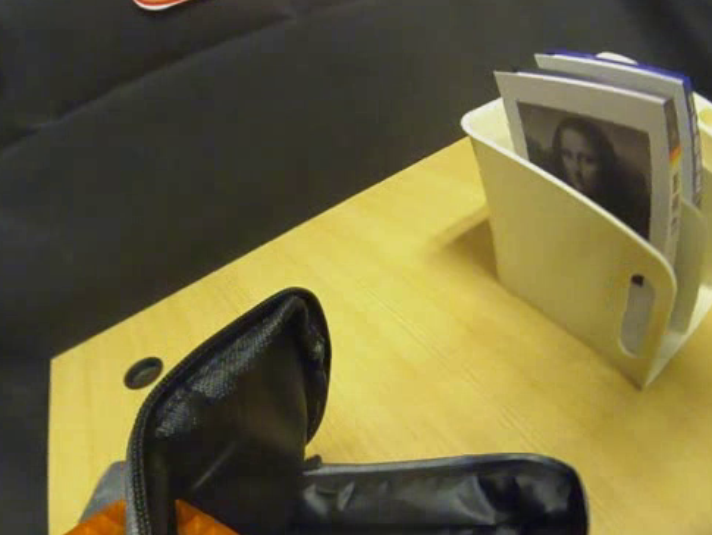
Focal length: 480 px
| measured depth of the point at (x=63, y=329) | 23.6 inches |
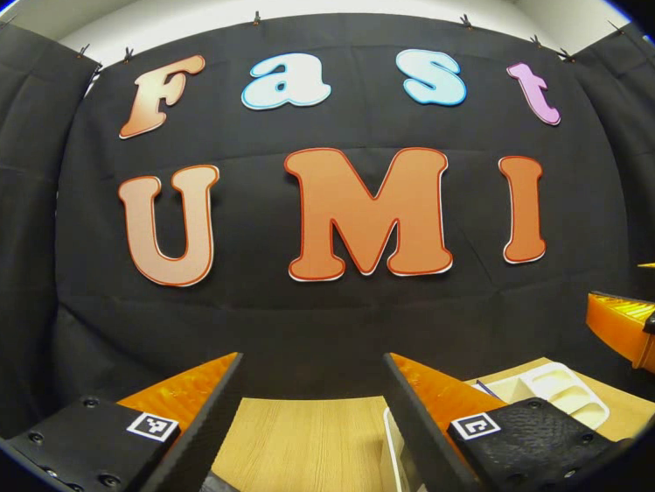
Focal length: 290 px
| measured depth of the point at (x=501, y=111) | 23.1 inches |
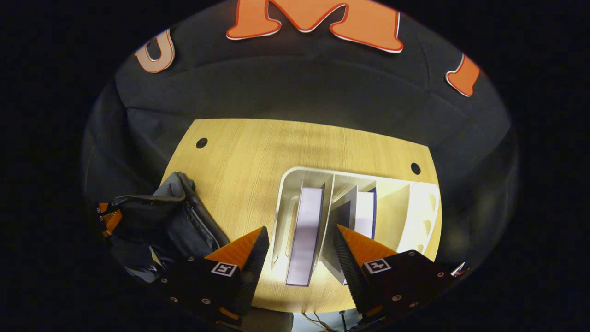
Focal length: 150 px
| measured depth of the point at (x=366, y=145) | 19.6 inches |
